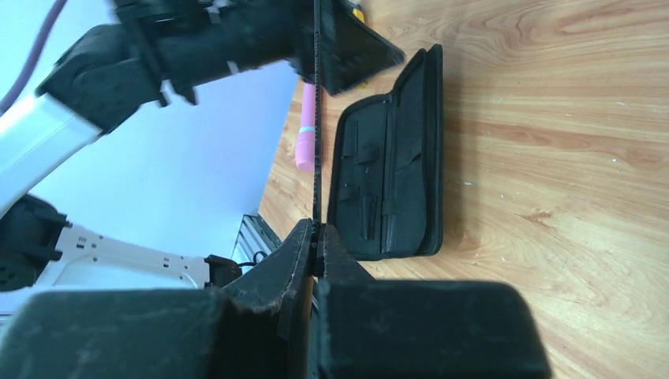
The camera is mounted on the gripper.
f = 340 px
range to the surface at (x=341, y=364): 0.029 m
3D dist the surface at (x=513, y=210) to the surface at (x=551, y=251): 0.044 m
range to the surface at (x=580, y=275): 0.233 m
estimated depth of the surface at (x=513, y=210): 0.282 m
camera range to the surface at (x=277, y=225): 0.686 m
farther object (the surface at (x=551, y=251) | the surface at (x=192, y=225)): the surface at (x=192, y=225)
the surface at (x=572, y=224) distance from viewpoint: 0.243 m
